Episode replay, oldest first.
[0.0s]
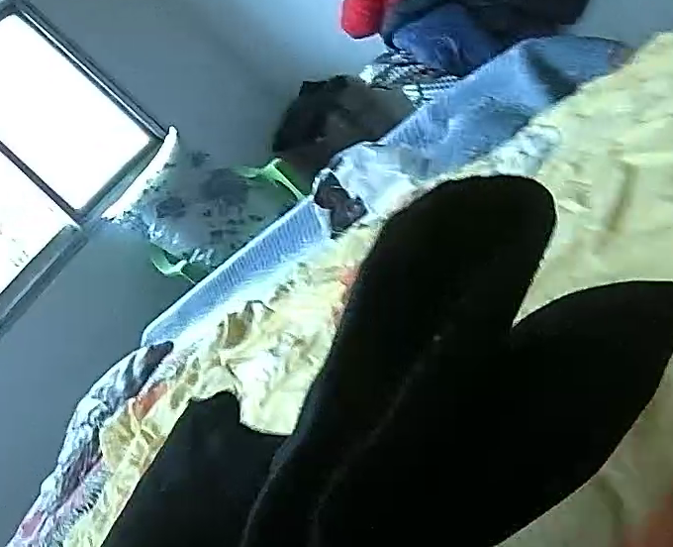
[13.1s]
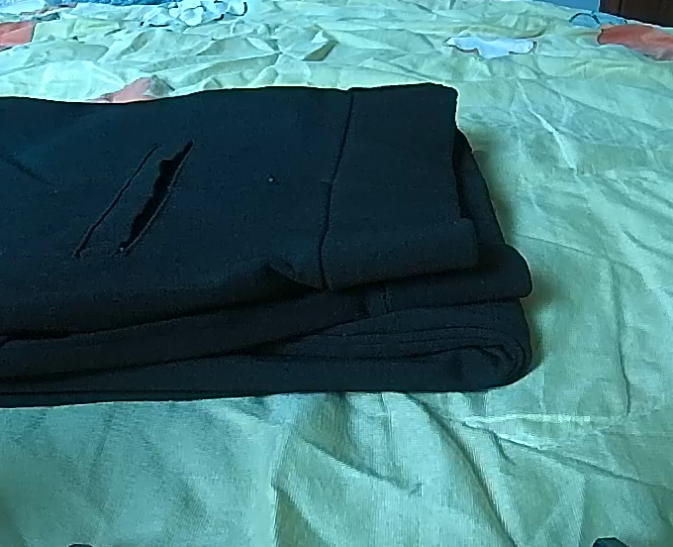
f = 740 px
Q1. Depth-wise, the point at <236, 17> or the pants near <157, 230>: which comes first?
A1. pants near <157, 230>

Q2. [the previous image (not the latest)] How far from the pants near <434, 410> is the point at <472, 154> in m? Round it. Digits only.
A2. 0.9

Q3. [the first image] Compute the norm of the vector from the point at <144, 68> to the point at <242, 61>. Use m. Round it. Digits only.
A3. 0.4

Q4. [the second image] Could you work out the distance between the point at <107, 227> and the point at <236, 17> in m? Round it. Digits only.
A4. 0.4

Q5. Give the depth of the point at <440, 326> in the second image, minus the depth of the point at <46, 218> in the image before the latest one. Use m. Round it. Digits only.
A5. -2.3

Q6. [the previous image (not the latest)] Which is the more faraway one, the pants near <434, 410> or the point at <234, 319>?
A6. point at <234, 319>

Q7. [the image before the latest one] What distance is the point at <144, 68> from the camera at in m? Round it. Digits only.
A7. 2.9

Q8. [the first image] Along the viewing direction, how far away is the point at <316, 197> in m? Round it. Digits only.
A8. 1.1

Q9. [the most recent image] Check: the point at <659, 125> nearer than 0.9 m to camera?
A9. yep

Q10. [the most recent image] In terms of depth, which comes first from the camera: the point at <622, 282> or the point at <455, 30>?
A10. point at <622, 282>

